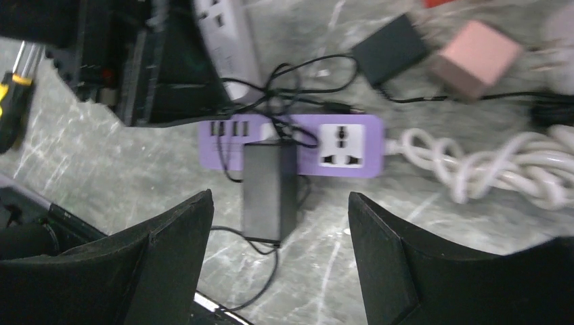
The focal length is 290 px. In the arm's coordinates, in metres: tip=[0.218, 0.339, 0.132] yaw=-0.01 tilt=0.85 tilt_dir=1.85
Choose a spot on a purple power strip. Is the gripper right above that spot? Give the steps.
Purple power strip: at (244, 128)
Spot straight below the gripper: (320, 178)
Error right in the picture ≈ -0.066 m
Error up in the picture ≈ 0.040 m
Picture right, in the arm's axes = (cos(yaw), sin(yaw)) = (cos(-0.01), sin(-0.01)) = (1.000, -0.010)
Picture up, in the arm's axes = (-sin(yaw), cos(yaw)) = (0.010, 1.000)
Move = error right × picture right + error up × picture up = -0.066 × (1.000, -0.010) + 0.040 × (0.010, 1.000) = (-0.066, 0.041) m
Target = tip + move = (0.218, 0.339) + (-0.066, 0.041) = (0.152, 0.380) m
Distance to move = √((-0.066)² + 0.041²) = 0.078 m
Lined up (within 0.02 m)? 0.078 ≥ 0.02, so no
